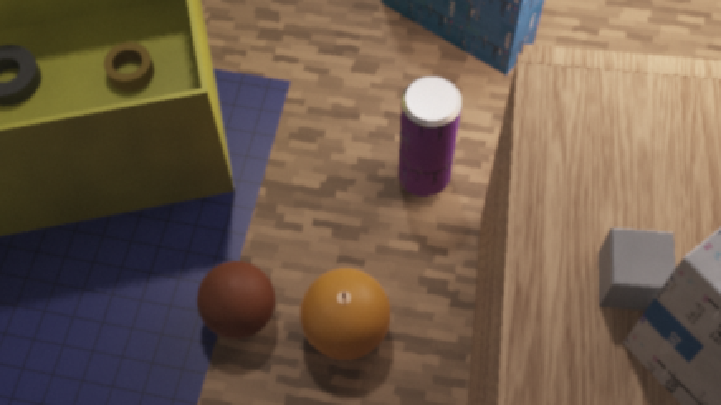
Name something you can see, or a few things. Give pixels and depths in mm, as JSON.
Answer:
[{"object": "can", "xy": [427, 134], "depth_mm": 826}]

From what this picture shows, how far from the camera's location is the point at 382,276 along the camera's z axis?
34.94 inches

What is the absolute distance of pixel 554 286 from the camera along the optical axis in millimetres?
602

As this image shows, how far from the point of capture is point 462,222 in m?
0.915

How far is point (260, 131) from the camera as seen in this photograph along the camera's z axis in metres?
0.968

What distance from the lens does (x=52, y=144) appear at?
0.802 metres
